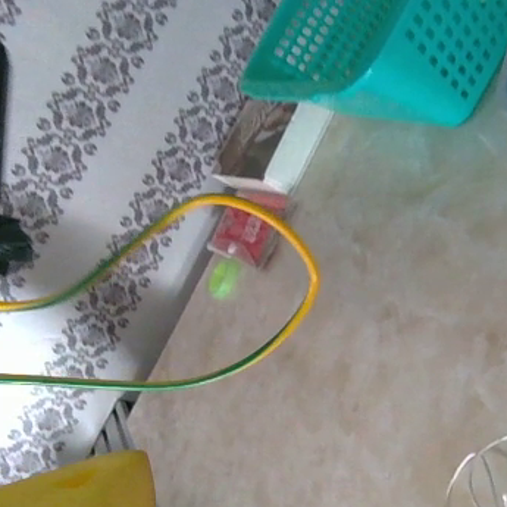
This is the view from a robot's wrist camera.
[request] In this wrist-cam shot, is the teal basket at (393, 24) on the left or the right side of the fingers? Reply in plain English.
[reply] Looks like right.
[request] Project the fingertip-to-teal basket vector onto the approach axis: how long is it in centimeters? Reply in plain English.
[reply] Estimated 29.6 centimeters.
